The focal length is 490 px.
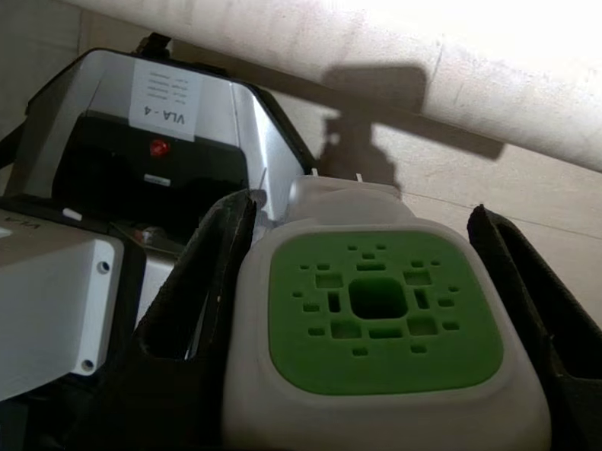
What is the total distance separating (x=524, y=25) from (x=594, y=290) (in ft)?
3.036

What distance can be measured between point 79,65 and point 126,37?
0.700ft

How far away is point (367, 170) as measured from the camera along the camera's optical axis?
3.074 feet

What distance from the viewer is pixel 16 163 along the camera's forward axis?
2.674 feet

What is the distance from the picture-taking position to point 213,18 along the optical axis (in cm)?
24.5

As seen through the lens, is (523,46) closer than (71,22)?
Yes

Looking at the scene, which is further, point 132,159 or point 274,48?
point 132,159

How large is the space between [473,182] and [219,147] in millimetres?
475

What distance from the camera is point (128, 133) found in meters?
0.787

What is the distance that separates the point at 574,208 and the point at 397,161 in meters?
0.350

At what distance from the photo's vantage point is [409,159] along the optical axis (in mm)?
917

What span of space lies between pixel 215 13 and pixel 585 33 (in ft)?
0.551

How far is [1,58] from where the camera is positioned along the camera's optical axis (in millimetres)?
965

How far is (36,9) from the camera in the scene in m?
0.935

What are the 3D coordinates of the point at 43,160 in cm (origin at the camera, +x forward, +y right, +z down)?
(79.6, -40.6, -10.3)

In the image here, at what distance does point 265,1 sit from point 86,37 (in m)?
0.836

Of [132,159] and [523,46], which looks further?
[132,159]

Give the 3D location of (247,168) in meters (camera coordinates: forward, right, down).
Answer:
(0.806, -0.086, -0.092)

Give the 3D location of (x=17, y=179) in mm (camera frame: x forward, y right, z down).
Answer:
(814, -458, -74)

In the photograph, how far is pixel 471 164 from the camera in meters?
0.908

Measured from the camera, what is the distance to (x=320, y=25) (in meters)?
0.235
